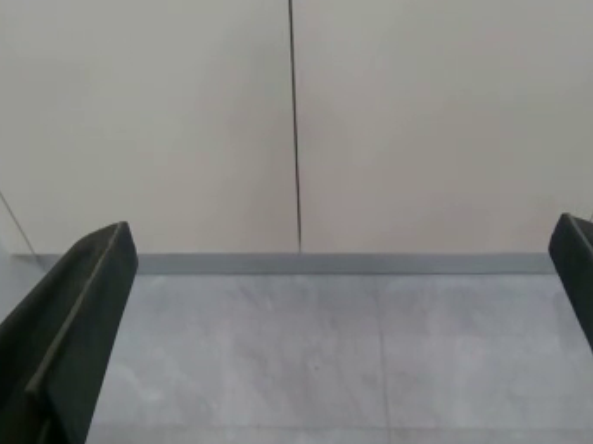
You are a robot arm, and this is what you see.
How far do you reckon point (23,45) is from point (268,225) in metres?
0.383
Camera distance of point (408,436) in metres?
0.781
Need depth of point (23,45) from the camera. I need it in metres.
0.626
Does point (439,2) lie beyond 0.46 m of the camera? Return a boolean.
true
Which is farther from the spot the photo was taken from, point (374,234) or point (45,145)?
point (374,234)
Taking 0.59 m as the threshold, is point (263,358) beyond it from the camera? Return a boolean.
true
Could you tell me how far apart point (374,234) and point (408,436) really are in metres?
0.297
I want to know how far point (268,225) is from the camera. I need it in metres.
0.832
